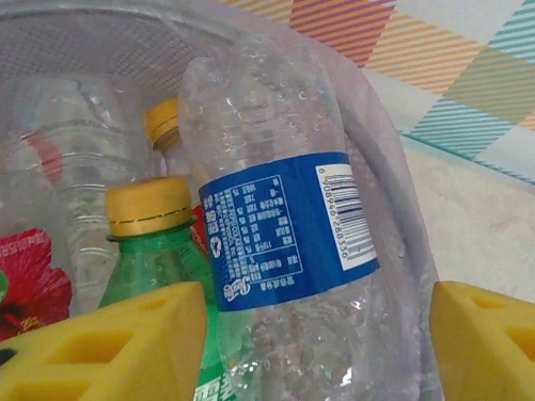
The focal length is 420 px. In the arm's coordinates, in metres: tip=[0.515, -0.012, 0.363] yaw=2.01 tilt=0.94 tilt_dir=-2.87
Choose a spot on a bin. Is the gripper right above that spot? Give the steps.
Bin: at (77, 29)
Where the gripper would land: (294, 316)
Offset right in the picture ~ -0.093 m
Offset up in the picture ~ 0.120 m
Picture right, in the arm's axes = (cos(yaw), sin(yaw)) = (cos(2.01), sin(2.01)) = (-0.425, 0.905)
Picture up, in the arm's axes = (-sin(yaw), cos(yaw)) = (-0.905, -0.425)
Move = offset right * picture right + offset up * picture up = -0.093 * (-0.425, 0.905) + 0.120 * (-0.905, -0.425) = (-0.069, -0.135) m
New position = tip + move = (0.515, -0.012) + (-0.069, -0.135) = (0.446, -0.147) m
Length of the move = sqrt((-0.069)**2 + (-0.135)**2) = 0.152 m
Lined up (within 0.02 m)? 0.152 >= 0.02, so no
